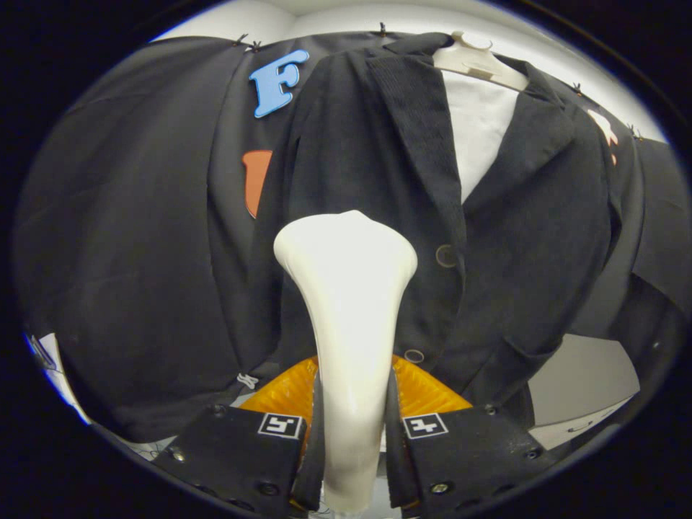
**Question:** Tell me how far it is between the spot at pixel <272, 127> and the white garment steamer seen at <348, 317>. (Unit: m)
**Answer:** 0.780 m.

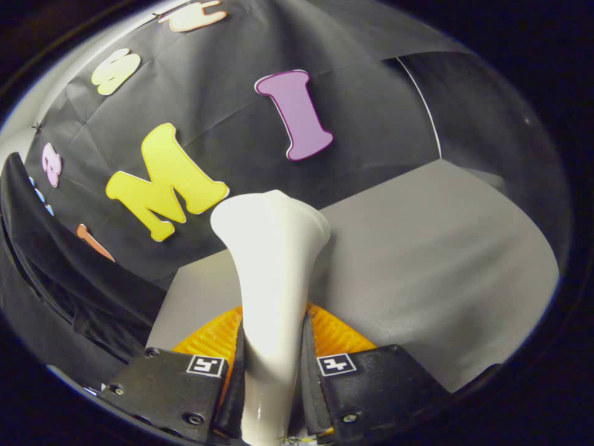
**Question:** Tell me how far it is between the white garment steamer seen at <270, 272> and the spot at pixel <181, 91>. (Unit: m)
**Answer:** 0.603 m.

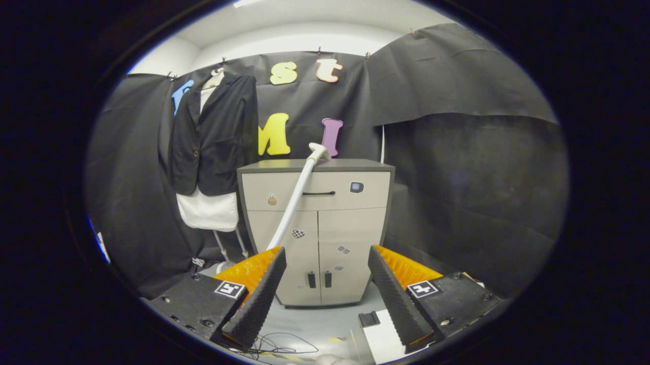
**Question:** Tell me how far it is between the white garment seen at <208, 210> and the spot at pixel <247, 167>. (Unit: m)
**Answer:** 0.312 m.

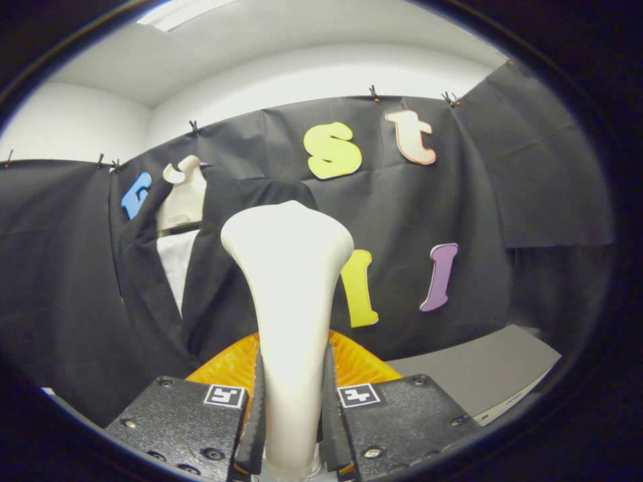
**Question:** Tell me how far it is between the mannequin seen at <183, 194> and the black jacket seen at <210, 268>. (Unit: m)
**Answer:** 0.163 m.

